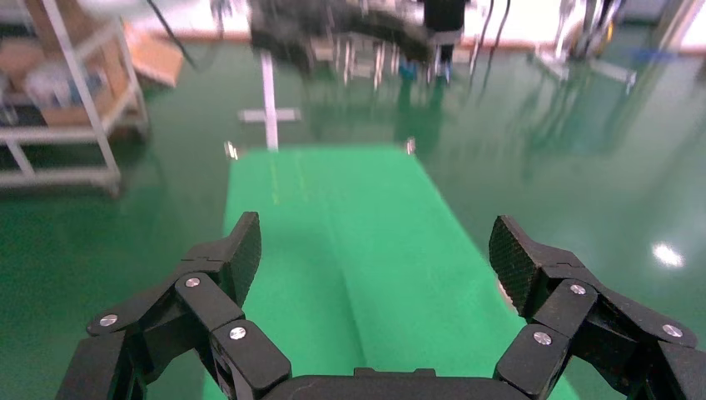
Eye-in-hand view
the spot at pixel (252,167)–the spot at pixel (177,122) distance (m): 1.61
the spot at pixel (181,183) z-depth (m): 1.88
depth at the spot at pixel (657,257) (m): 1.60
